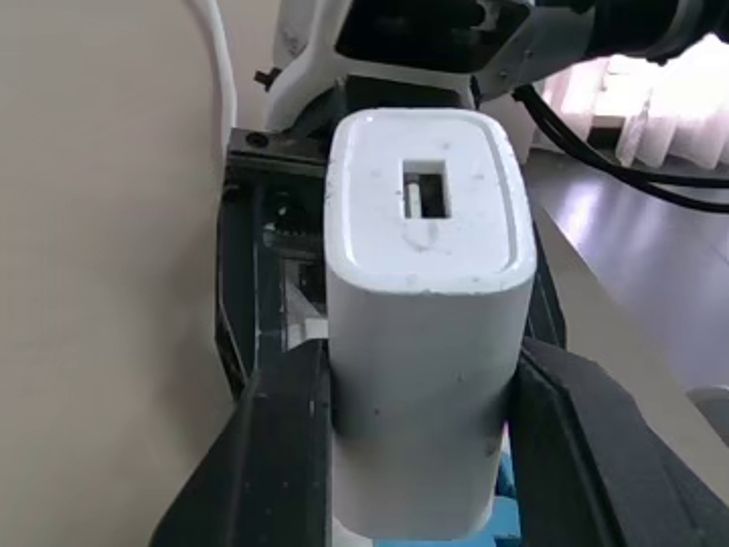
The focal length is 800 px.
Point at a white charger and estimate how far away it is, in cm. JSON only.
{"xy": [424, 325], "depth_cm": 8.6}
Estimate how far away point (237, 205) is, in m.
0.196
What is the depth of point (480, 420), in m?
0.095
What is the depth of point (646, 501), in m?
0.067
